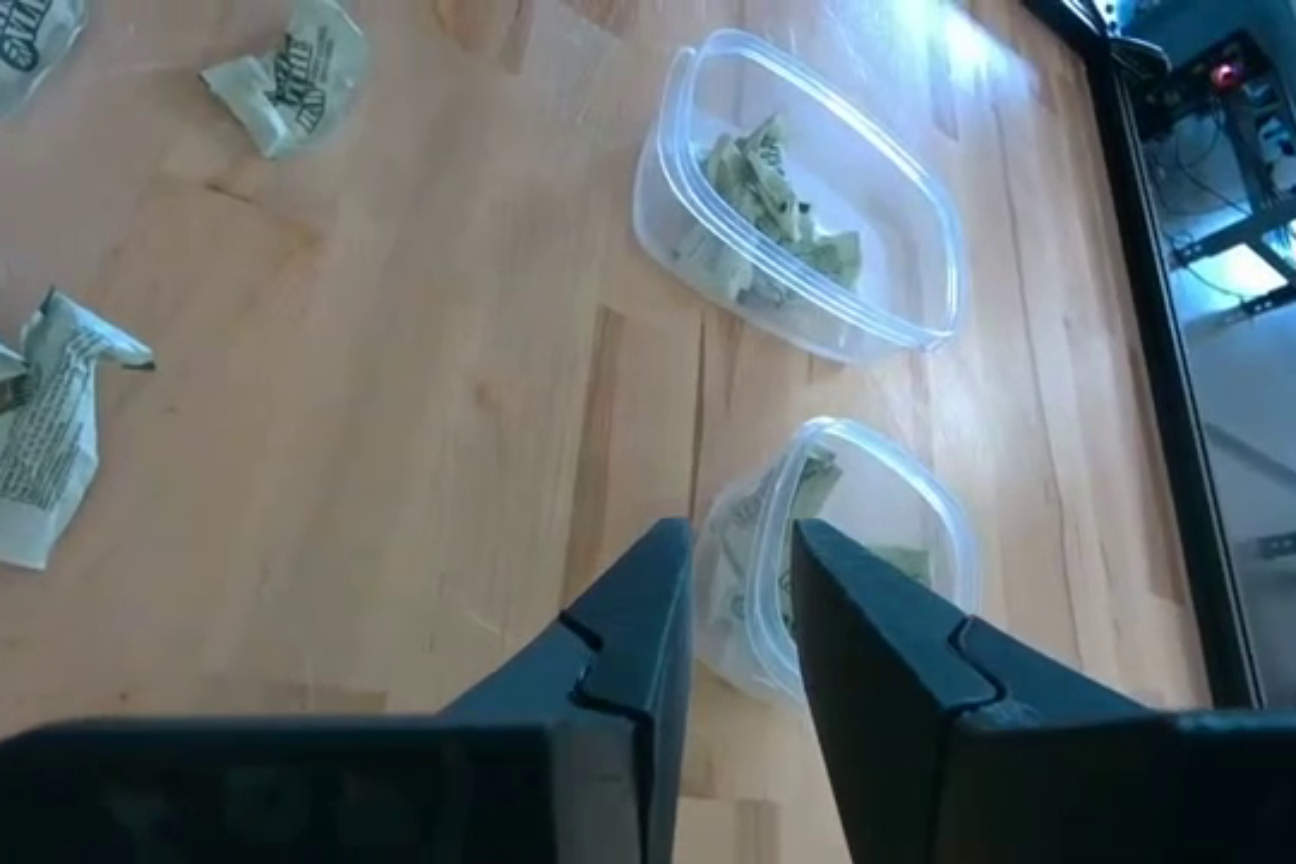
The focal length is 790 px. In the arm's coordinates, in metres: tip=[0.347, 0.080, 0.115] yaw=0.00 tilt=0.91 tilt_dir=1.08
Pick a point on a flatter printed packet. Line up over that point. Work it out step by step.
Flatter printed packet: at (8, 469)
Going straight down, the gripper lands at: (476, 660)
Gap right in the image ≈ -0.107 m
Gap up in the image ≈ 0.030 m
Image right, in the arm's axes = (cos(yaw), sin(yaw)) = (cos(0.00), sin(0.00)) = (1.000, 0.000)
Image up, in the arm's axes = (-sin(yaw), cos(yaw)) = (0.000, 1.000)
Move = gap right · image right + gap up · image up = -0.107 · (1.000, 0.000) + 0.030 · (0.000, 1.000) = (-0.107, 0.030) m
New position = tip + move = (0.347, 0.080) + (-0.107, 0.030) = (0.240, 0.110) m
Length of the move = √((-0.107)² + 0.030²) = 0.111 m
Lined up to begin with (within 0.02 m)? 0.111 ≥ 0.02, so no
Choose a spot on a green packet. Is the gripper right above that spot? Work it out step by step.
Green packet: at (286, 92)
Going straight down, the gripper lands at: (476, 660)
Gap right in the image ≈ -0.077 m
Gap up in the image ≈ 0.153 m
Image right, in the arm's axes = (cos(yaw), sin(yaw)) = (cos(0.00), sin(0.00)) = (1.000, 0.000)
Image up, in the arm's axes = (-sin(yaw), cos(yaw)) = (0.000, 1.000)
Move = gap right · image right + gap up · image up = -0.077 · (1.000, 0.000) + 0.153 · (0.000, 1.000) = (-0.077, 0.153) m
New position = tip + move = (0.347, 0.080) + (-0.077, 0.153) = (0.270, 0.233) m
Length of the move = √((-0.077)² + 0.153²) = 0.171 m
Lined up (within 0.02 m)? 0.171 ≥ 0.02, so no
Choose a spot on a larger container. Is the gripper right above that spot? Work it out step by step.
Larger container: at (740, 82)
Going straight down, the gripper lands at: (476, 660)
Gap right in the image ≈ 0.077 m
Gap up in the image ≈ 0.230 m
Image right, in the arm's axes = (cos(yaw), sin(yaw)) = (cos(0.00), sin(0.00)) = (1.000, 0.000)
Image up, in the arm's axes = (-sin(yaw), cos(yaw)) = (0.000, 1.000)
Move = gap right · image right + gap up · image up = 0.077 · (1.000, 0.000) + 0.230 · (0.000, 1.000) = (0.077, 0.230) m
New position = tip + move = (0.347, 0.080) + (0.077, 0.230) = (0.424, 0.310) m
Length of the move = √(0.077² + 0.230²) = 0.243 m
Lined up (within 0.02 m)? 0.243 ≥ 0.02, so no
